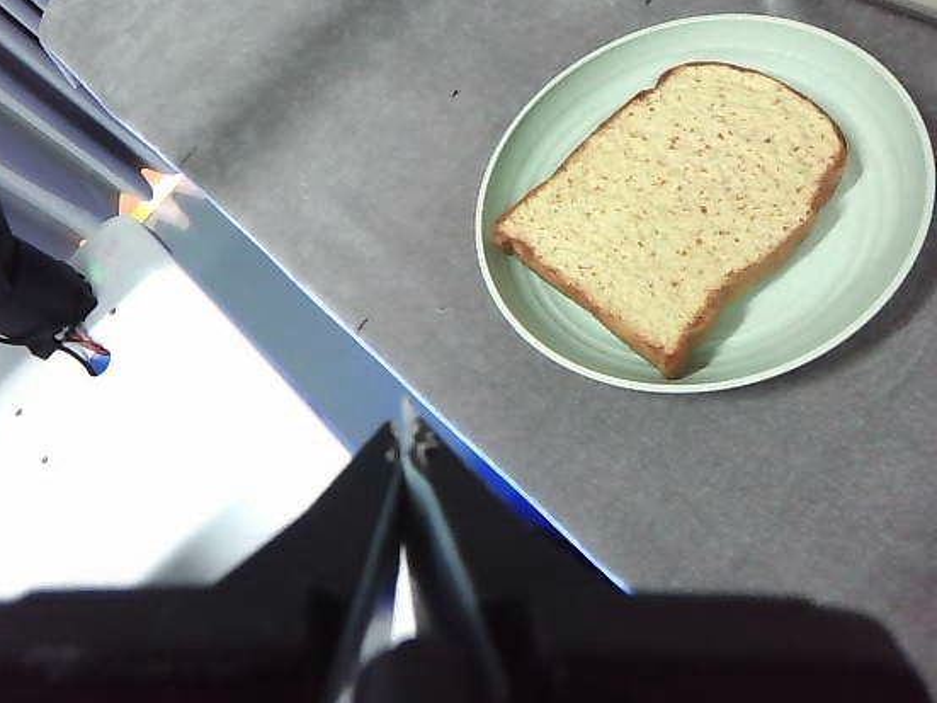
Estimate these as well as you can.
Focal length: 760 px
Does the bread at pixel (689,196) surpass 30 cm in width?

No.

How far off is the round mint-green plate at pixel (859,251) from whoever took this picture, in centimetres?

32.6 cm.

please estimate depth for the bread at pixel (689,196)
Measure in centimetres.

35.4 cm.

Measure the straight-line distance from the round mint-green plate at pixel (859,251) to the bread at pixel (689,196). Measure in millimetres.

72 mm.

